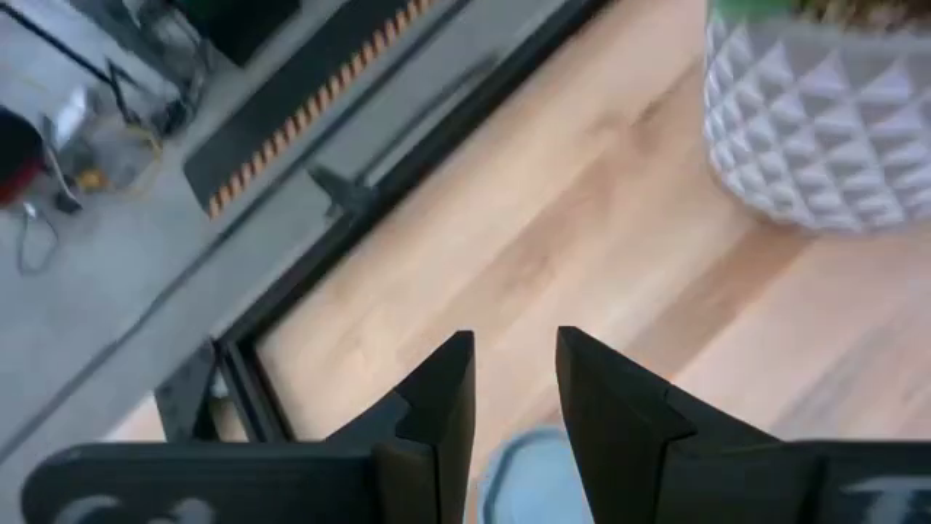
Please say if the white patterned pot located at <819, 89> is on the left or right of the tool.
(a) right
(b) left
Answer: a
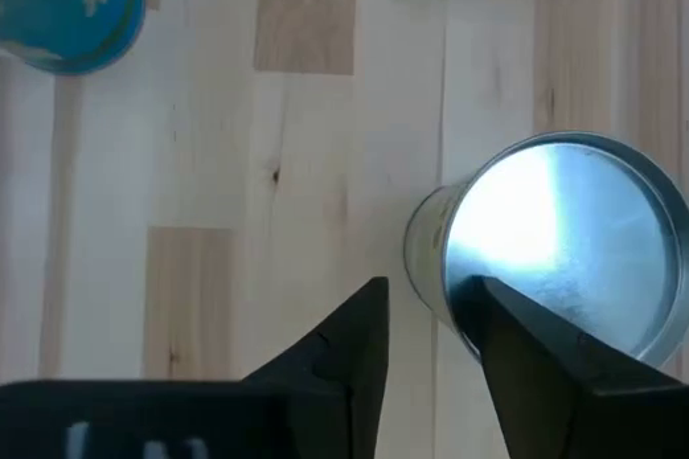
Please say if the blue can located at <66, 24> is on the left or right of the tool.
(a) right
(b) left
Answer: b
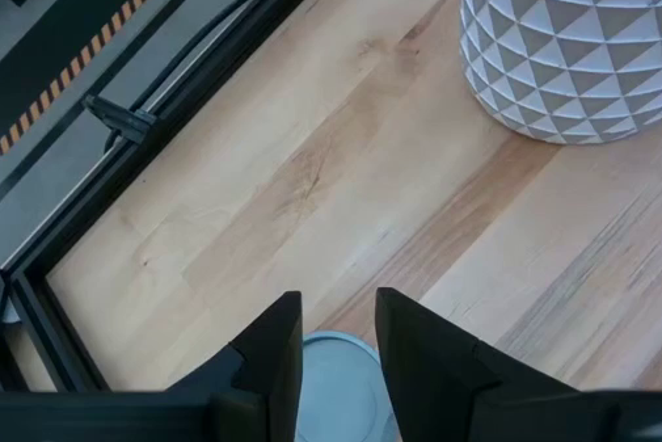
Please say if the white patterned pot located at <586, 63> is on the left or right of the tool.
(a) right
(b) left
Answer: a
